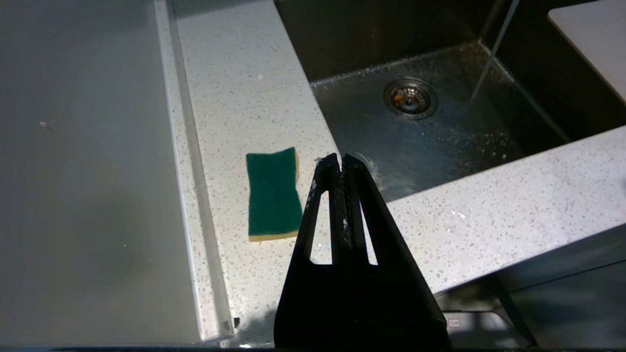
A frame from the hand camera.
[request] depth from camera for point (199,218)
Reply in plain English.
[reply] 0.290m from the camera.
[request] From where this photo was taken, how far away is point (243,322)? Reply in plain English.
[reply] It's 0.287m away.
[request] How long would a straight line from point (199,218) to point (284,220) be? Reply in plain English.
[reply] It's about 0.082m.
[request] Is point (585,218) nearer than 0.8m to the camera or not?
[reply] Yes.
